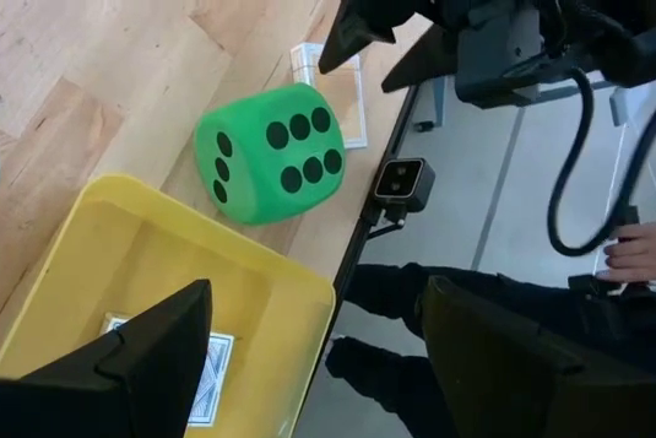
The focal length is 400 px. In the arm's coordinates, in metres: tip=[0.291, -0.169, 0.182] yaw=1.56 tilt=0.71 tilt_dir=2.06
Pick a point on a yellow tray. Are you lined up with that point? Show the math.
Yellow tray: pixel (129, 233)
Spot straight below the gripper: (121, 246)
Gap right in the picture ≈ 0.005 m
Gap up in the picture ≈ 0.008 m
Picture right, in the arm's axes = (cos(yaw), sin(yaw)) = (cos(1.56), sin(1.56)) = (0.011, 1.000)
Picture up, in the arm's axes = (-sin(yaw), cos(yaw)) = (-1.000, 0.011)
Move = gap right × picture right + gap up × picture up = 0.005 × (0.011, 1.000) + 0.008 × (-1.000, 0.011) = (-0.008, 0.005) m
Target = tip + move = (0.291, -0.169) + (-0.008, 0.005) = (0.283, -0.164) m
Length of the move = √((-0.008)² + 0.005²) = 0.009 m
Lined up (within 0.02 m)? 0.009 < 0.02, so yes
